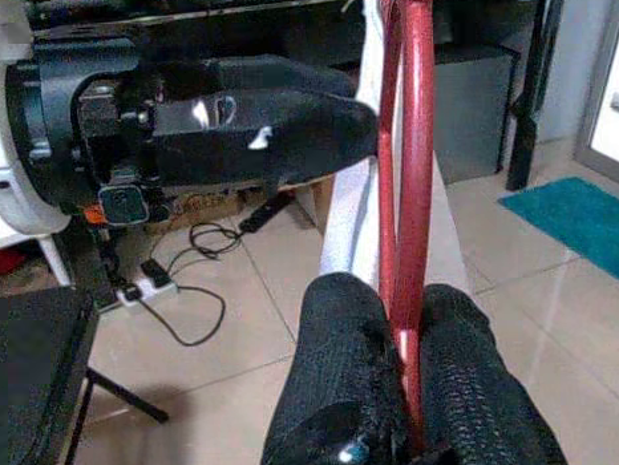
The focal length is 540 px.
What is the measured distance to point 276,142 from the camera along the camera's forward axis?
0.16 meters

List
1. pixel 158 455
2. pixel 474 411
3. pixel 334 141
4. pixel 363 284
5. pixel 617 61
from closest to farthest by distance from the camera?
pixel 474 411 → pixel 363 284 → pixel 334 141 → pixel 158 455 → pixel 617 61

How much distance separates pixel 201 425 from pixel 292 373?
1.06 metres

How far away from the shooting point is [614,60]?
5.198 feet

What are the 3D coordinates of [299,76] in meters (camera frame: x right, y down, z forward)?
(-0.003, -0.055, 0.193)

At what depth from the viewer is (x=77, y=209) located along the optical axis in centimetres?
19.2

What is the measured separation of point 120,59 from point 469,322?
14.4cm

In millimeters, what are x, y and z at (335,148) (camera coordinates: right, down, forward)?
(8, -26, 168)

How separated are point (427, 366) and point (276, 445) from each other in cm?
2.3

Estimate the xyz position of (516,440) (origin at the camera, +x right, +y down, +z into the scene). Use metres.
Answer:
(0.024, 0.024, 0.059)

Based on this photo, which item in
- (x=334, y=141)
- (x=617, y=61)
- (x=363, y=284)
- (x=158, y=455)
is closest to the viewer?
(x=363, y=284)

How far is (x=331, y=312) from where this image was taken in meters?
0.08

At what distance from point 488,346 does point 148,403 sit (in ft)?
3.71

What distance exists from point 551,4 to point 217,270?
112.6 centimetres

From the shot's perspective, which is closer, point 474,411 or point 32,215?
point 474,411

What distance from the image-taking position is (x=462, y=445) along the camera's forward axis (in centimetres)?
5.9

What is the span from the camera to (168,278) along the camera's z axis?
4.570ft

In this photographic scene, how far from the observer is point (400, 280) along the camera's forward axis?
0.260 feet

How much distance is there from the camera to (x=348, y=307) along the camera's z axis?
78 millimetres

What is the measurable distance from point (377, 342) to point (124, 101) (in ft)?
0.42

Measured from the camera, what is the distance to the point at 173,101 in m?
0.17

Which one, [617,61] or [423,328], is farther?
[617,61]

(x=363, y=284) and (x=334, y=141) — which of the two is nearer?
(x=363, y=284)
